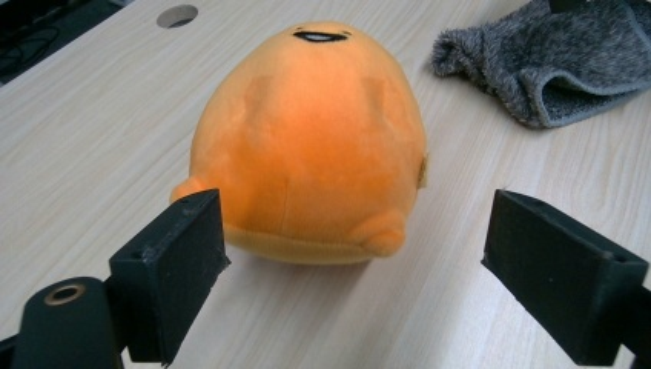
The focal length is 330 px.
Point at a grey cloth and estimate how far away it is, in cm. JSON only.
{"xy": [561, 63], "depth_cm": 24.6}
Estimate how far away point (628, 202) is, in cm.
21.3
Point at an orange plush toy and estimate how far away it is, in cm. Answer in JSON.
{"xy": [307, 143], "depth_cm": 13.8}
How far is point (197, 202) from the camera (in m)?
0.089
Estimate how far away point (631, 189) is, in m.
0.217
